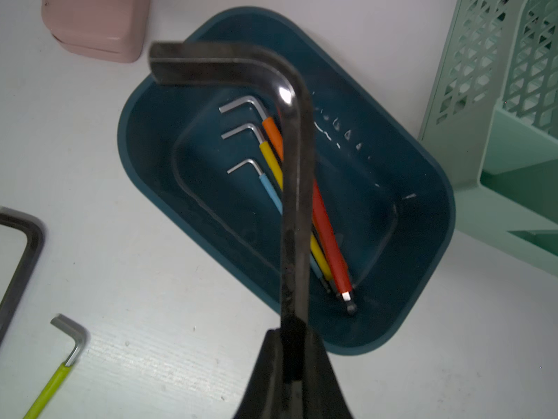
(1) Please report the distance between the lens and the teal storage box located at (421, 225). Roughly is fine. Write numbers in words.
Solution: twenty-one centimetres
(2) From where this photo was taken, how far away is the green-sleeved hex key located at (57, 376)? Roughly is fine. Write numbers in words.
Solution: nineteen centimetres
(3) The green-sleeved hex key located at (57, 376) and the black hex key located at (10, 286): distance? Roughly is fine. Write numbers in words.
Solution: eight centimetres
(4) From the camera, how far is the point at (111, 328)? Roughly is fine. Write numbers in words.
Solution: twenty centimetres
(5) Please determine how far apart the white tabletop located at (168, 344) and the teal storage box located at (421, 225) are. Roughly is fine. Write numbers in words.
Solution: twenty-five centimetres
